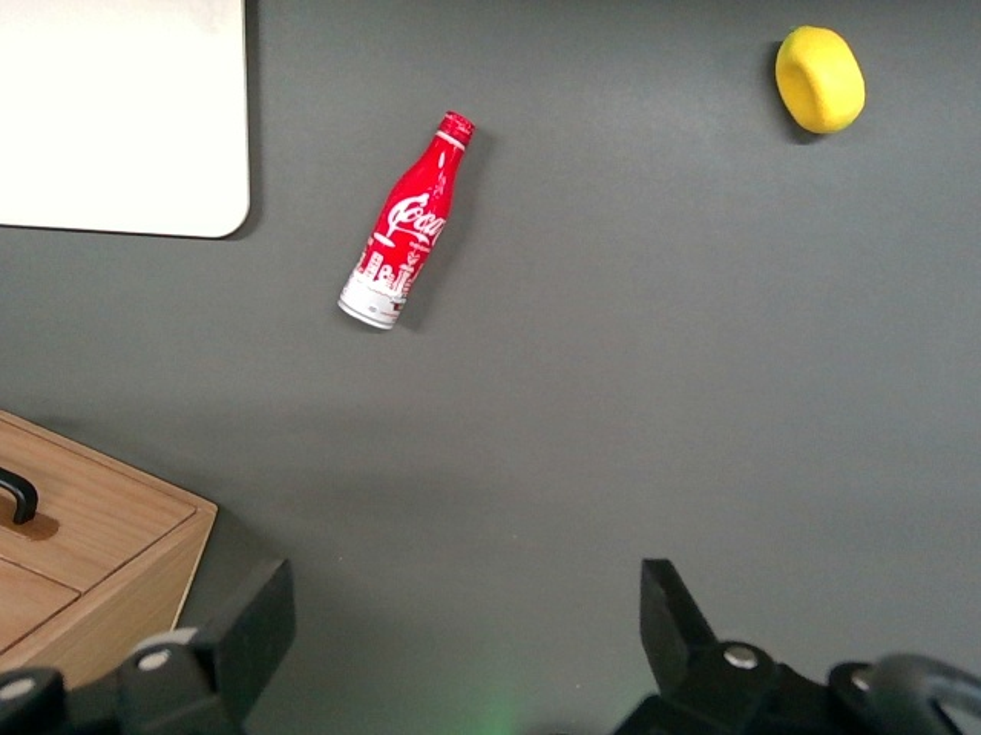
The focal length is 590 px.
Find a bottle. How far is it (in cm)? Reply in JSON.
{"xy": [414, 215], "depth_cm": 48.8}
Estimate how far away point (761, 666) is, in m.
0.09
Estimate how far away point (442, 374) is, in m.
0.56
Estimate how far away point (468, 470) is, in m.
0.57
